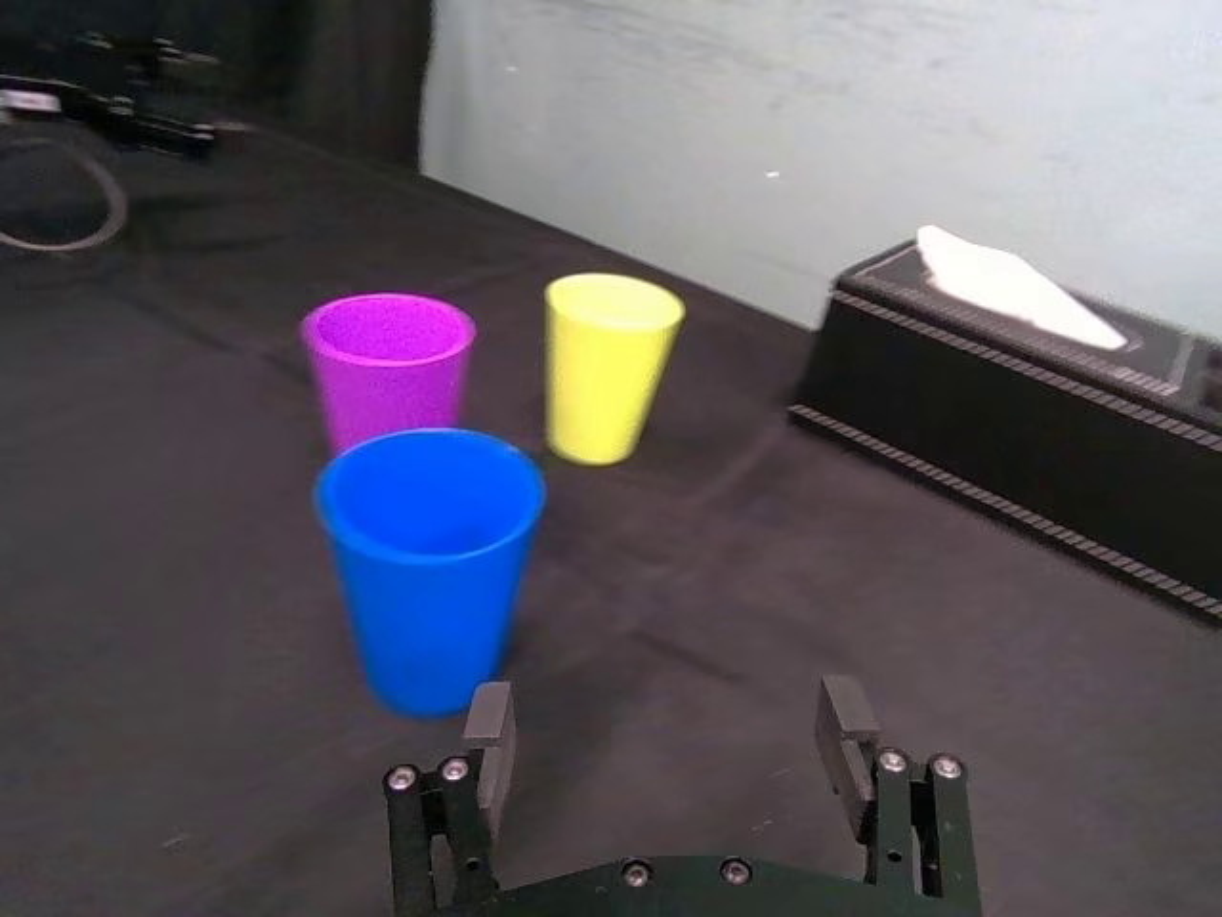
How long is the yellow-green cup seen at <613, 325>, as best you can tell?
9.5 cm.
